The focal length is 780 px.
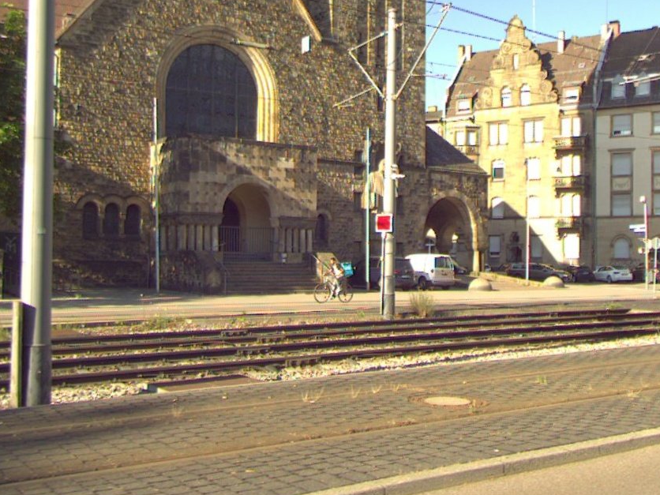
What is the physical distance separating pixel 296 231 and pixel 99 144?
10216 mm

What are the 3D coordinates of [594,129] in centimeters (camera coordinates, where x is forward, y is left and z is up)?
(7310, -2458, 1062)

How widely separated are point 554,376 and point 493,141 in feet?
232

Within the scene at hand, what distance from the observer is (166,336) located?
13782 millimetres

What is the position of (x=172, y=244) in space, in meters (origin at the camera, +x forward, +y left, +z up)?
(35.51, 7.27, 0.14)

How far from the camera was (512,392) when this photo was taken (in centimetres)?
811

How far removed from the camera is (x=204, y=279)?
32.4 meters

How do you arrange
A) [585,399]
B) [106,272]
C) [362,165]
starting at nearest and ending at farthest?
1. [585,399]
2. [106,272]
3. [362,165]

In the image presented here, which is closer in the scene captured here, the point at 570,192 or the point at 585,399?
the point at 585,399

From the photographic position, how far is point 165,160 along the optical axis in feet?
117

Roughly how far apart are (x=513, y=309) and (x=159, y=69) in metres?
23.1

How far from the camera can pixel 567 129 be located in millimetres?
74363

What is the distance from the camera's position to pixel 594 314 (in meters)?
20.4

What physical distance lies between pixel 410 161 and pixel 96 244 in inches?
784

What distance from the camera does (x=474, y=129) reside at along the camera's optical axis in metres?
78.8

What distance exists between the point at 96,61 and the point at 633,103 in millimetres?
52504

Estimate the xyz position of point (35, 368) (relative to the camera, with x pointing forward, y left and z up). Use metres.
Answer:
(7.68, 2.93, -1.16)

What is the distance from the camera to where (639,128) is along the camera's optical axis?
2803 inches

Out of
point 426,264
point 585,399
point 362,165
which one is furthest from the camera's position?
point 362,165

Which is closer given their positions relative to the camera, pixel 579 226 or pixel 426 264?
pixel 426 264

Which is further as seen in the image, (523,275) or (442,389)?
(523,275)

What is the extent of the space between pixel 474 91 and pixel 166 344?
2791 inches

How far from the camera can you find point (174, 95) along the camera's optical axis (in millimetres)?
38918
